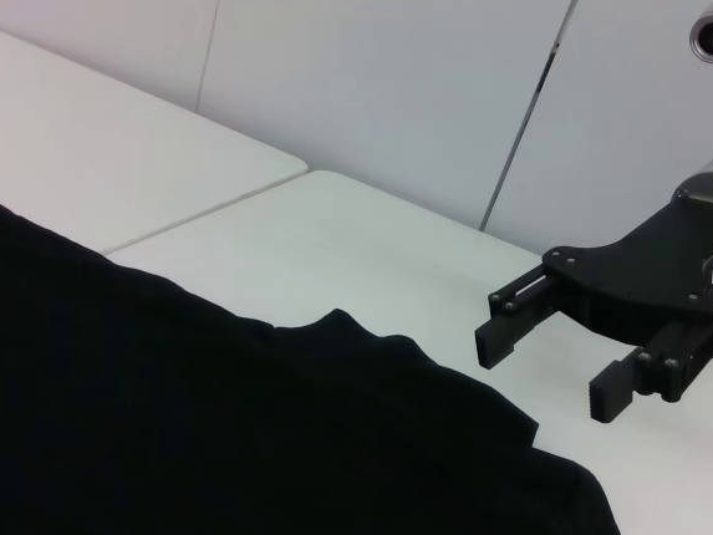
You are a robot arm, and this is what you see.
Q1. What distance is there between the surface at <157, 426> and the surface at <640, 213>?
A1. around 59.3 cm

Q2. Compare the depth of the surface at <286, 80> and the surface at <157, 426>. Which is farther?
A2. the surface at <286, 80>

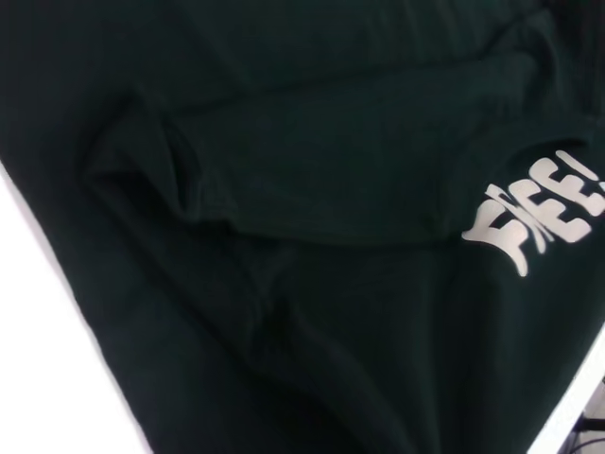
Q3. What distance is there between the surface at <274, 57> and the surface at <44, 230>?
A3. around 14.7 cm

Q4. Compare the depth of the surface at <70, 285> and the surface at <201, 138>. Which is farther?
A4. the surface at <201, 138>

